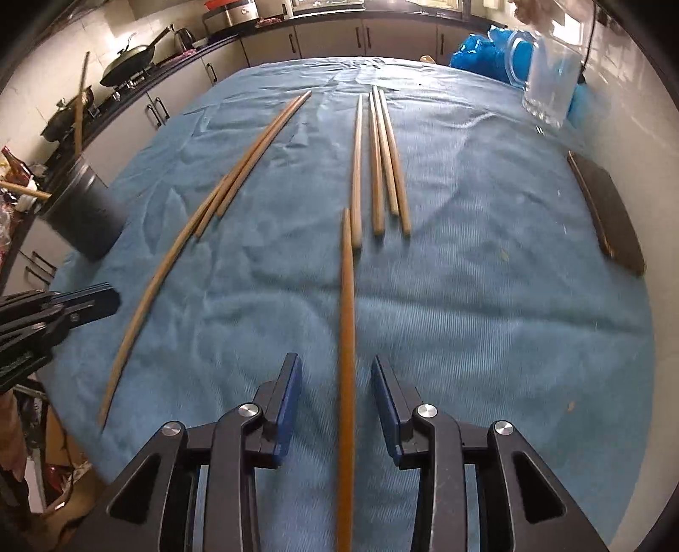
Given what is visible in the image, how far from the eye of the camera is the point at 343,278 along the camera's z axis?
0.498ft

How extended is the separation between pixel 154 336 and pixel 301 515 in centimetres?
14.8

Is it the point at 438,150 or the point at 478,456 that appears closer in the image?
the point at 478,456

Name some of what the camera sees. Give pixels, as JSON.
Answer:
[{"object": "wok", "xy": [127, 66]}, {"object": "clear glass", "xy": [550, 91]}]

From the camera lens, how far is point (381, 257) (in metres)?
0.157

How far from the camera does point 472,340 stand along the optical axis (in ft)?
0.421

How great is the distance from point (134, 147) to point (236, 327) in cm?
109.9

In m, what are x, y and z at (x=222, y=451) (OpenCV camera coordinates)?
(-0.031, 0.044, 0.058)

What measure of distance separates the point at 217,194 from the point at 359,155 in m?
0.126

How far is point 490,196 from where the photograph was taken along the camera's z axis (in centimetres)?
17.1

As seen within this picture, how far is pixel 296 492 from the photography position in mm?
104

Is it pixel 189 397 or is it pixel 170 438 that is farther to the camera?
pixel 189 397

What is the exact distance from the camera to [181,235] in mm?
183

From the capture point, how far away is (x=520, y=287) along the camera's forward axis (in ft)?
0.450

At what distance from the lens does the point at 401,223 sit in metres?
0.167

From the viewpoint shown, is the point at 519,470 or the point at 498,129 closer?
the point at 519,470

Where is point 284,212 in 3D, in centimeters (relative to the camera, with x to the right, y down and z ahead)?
(-3.7, -5.9, 18.2)

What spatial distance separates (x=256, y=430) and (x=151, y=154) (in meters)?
0.408
